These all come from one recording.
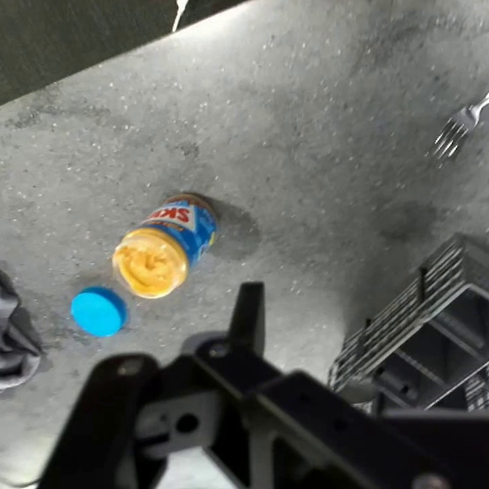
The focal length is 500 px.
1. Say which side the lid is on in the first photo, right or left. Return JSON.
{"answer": "left"}
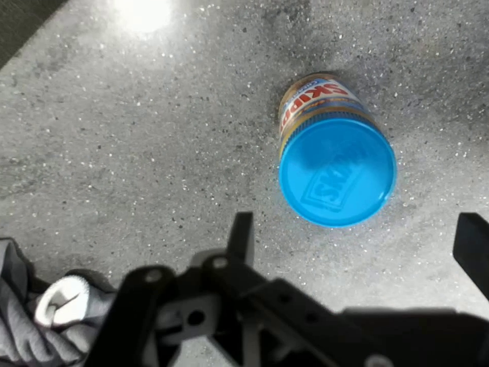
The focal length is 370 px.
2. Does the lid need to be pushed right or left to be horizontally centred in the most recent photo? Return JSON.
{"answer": "left"}
